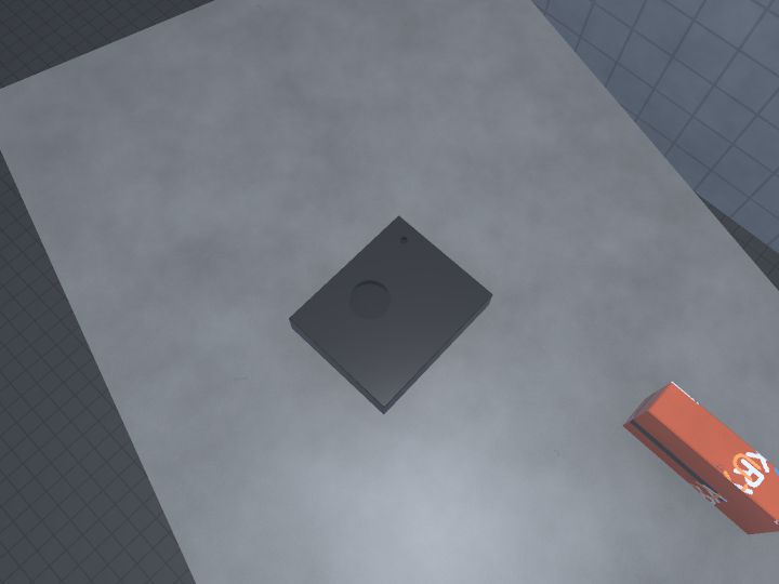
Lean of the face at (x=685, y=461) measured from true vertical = 0 degrees
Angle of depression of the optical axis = 68 degrees
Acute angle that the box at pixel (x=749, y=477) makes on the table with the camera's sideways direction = 44 degrees
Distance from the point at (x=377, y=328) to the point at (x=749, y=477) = 8.4 inches
